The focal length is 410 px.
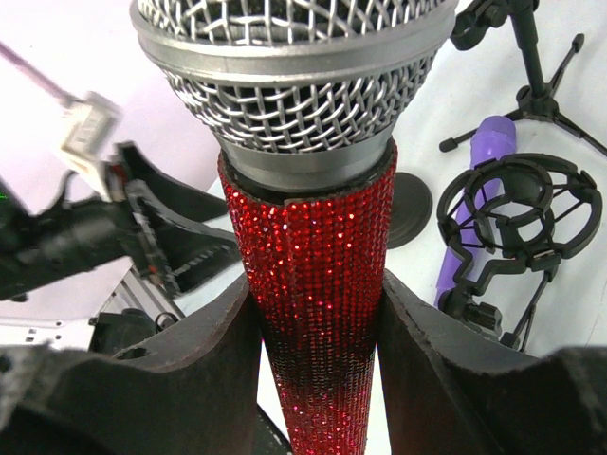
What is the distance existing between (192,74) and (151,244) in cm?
27.0

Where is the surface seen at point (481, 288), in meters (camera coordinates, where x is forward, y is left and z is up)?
(0.233, -0.104, -0.036)

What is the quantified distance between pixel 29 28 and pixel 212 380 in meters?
0.74

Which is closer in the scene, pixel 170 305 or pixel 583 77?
pixel 583 77

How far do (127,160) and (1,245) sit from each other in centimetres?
12.6

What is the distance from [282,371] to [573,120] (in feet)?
1.56

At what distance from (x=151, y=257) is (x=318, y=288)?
253 millimetres

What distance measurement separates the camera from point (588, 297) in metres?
0.36

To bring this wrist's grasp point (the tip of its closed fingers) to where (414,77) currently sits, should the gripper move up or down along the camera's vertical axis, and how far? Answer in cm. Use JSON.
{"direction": "up", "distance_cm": 4.3}

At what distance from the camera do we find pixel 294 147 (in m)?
0.07

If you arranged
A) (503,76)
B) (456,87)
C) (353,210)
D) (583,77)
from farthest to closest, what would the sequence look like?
1. (456,87)
2. (503,76)
3. (583,77)
4. (353,210)

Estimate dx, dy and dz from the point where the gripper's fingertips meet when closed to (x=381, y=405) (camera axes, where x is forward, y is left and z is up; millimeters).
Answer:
(273, -76, -169)

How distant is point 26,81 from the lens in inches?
25.20

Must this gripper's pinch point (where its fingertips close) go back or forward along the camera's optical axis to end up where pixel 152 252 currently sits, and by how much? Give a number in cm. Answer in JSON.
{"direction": "forward", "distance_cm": 16.6}

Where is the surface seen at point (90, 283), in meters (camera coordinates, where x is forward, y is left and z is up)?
(0.812, 0.416, -0.111)

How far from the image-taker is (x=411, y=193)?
0.51 m

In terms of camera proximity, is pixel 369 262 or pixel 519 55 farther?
pixel 519 55

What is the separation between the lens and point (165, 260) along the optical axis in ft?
1.06

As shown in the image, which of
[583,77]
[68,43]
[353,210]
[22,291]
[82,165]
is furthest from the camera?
[68,43]

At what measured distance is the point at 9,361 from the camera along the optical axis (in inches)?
1.37

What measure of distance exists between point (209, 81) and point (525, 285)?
1.364 ft

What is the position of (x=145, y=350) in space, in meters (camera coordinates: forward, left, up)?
(0.077, 0.029, -0.023)

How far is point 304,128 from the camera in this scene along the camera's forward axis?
65 millimetres

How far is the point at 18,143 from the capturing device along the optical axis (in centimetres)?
66.2

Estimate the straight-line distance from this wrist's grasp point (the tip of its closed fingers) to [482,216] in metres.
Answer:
0.15

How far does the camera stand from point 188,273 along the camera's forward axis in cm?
34.1

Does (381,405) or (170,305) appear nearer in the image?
(381,405)
